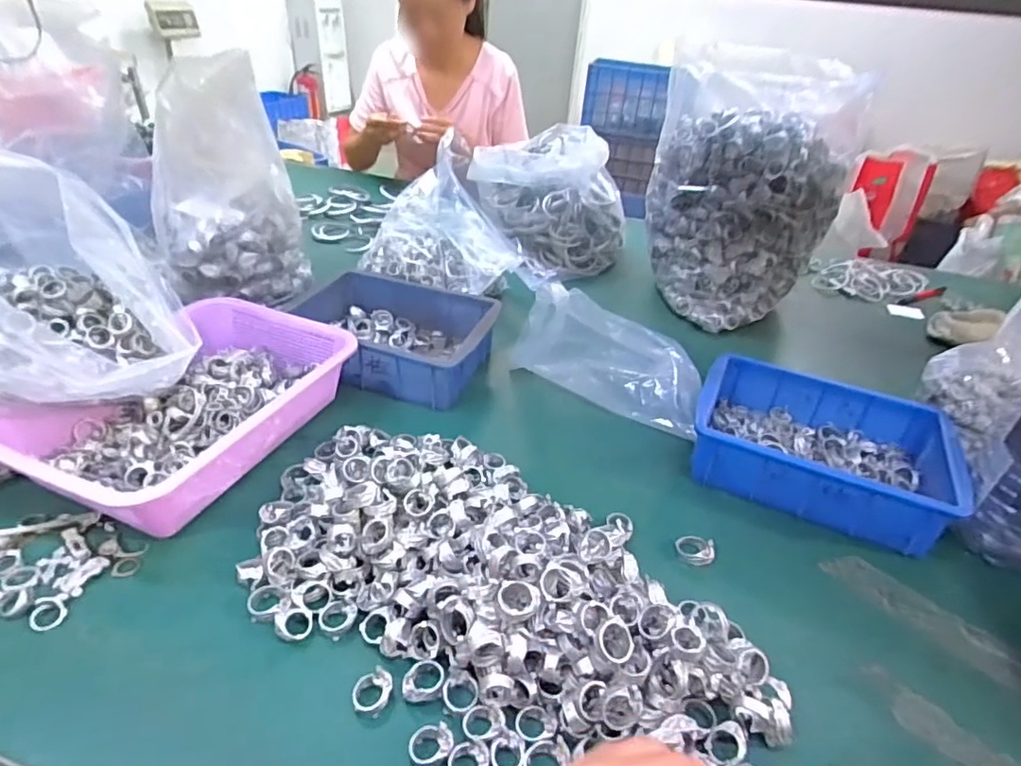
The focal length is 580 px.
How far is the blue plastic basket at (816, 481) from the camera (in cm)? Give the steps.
Edges: (696, 406), (974, 502)
Physical size ~ 31.4 cm
Size in pixels = sqrt((974 - 696)**2 + (502 - 406)**2) = 294 px
Distance = focal length * physical size / size in pixels = 580 * 31.4 / 294 = 61.9 cm
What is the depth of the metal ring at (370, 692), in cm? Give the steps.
Edges: (376, 667), (376, 715)
Physical size ~ 3.4 cm
Size in pixels = 715 - 667 = 48 px
Distance = focal length * physical size / size in pixels = 580 * 3.4 / 48 = 41.1 cm
